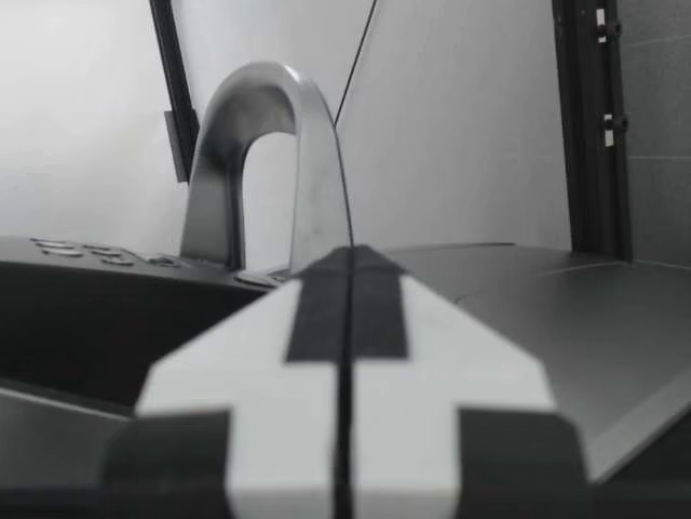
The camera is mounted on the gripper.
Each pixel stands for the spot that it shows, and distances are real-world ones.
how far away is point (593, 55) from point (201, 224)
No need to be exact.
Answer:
7 inches
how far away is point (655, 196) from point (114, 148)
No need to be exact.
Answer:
24 inches
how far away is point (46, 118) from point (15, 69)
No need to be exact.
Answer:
2 inches
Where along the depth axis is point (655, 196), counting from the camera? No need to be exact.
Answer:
12 inches
